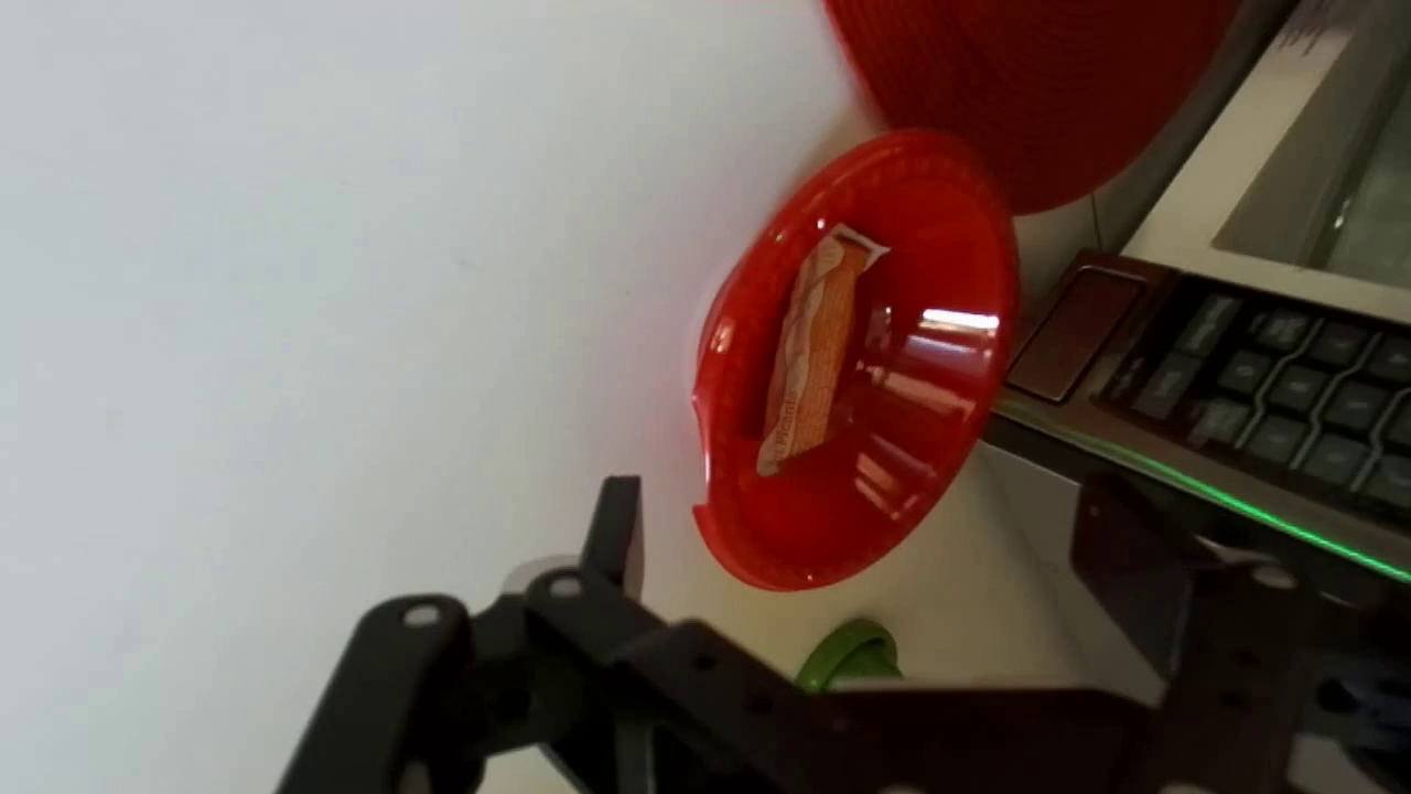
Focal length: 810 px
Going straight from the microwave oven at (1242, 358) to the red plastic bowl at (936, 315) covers eleven centimetres.
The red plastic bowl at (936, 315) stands four centimetres high.
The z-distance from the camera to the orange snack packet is twenty-seven centimetres.
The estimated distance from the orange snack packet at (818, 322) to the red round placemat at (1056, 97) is fifteen centimetres.
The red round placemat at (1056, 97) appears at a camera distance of thirty-three centimetres.
